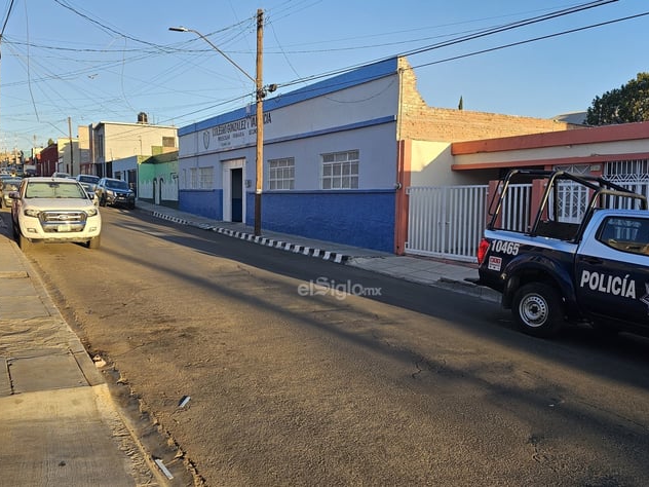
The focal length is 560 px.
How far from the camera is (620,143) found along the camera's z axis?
40.1 ft

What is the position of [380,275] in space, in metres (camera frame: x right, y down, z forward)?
(1.22, 0.71, 12.50)

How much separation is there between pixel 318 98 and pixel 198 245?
6.37m

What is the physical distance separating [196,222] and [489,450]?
72.8 ft

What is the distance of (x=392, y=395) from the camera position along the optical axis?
193 inches

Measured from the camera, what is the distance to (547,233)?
7.55 m

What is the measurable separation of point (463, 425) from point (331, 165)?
14602 millimetres

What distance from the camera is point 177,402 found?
182 inches

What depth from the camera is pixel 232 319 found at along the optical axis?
748 cm

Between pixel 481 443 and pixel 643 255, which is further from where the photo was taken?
pixel 643 255

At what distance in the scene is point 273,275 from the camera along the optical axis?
11328 mm

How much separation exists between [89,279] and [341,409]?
7.07 metres

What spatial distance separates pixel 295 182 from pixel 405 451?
55.0ft

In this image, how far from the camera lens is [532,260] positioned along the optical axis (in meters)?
7.11

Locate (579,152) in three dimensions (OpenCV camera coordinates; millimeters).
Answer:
(5710, -2041, 12957)

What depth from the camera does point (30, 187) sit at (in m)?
13.7

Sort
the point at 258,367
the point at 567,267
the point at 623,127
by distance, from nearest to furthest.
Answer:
1. the point at 258,367
2. the point at 567,267
3. the point at 623,127

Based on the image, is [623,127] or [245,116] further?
[245,116]

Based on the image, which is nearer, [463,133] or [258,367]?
[258,367]

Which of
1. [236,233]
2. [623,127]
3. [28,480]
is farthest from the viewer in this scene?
[236,233]

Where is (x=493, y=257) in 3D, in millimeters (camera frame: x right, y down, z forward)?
(2271, 186, 7730)

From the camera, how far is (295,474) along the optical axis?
3.51 m

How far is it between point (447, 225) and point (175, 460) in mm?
11594
